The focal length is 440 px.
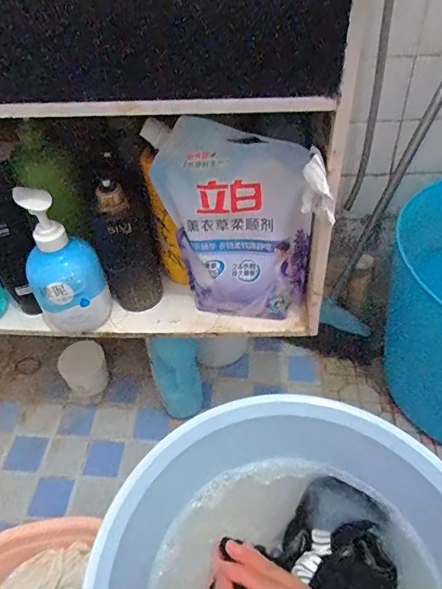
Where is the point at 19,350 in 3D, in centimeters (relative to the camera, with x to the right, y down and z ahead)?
(-44.2, 12.3, 96.3)

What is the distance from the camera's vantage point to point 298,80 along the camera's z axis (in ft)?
1.132

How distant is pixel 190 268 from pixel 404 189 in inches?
21.37

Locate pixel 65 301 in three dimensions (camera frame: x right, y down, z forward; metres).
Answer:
(-0.190, 0.009, 0.535)

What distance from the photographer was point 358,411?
51.5 centimetres

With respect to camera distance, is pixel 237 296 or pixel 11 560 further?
pixel 11 560

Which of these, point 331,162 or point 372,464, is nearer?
point 331,162

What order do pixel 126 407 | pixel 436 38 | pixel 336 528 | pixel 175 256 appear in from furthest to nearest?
1. pixel 126 407
2. pixel 436 38
3. pixel 175 256
4. pixel 336 528

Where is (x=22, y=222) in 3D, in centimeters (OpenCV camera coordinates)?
(-23.9, -8.7, 52.8)

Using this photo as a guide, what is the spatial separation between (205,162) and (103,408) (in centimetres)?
59.5

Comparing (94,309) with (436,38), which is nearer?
(94,309)

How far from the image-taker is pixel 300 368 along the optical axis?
3.115 ft

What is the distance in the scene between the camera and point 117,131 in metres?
0.531

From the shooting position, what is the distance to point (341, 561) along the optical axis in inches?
19.18

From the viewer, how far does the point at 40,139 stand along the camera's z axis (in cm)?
52.3

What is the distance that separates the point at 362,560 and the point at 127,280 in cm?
44.0

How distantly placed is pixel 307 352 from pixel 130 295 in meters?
0.494

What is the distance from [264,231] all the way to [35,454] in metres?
0.630

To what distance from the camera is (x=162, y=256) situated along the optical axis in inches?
24.13

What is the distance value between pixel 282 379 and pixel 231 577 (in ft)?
1.926

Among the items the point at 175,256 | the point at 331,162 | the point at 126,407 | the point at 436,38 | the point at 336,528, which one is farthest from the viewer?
the point at 126,407

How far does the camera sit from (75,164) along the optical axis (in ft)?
1.776

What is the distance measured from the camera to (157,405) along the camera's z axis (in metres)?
0.878
